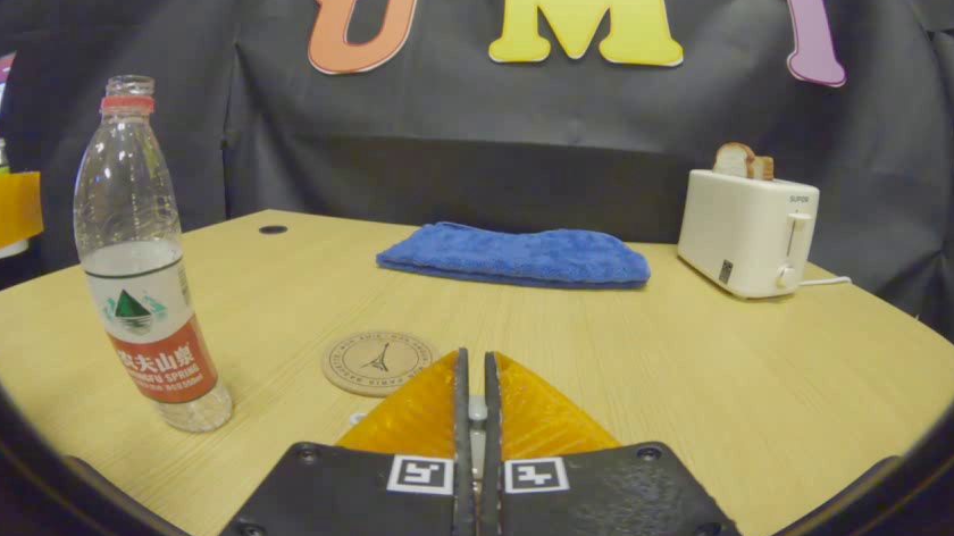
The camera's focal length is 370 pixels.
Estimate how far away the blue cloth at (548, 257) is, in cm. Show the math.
Physical size ≈ 36.1 cm
Edges: (388, 248), (646, 263)
Size in pixels = sqrt((646 - 388)^2 + (263 - 248)^2) = 258 px
Distance = focal length * physical size / size in pixels = 370 * 36.1 / 258 = 51.8 cm
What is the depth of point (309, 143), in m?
0.882
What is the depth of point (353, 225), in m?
0.790
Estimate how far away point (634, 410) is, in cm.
21.0
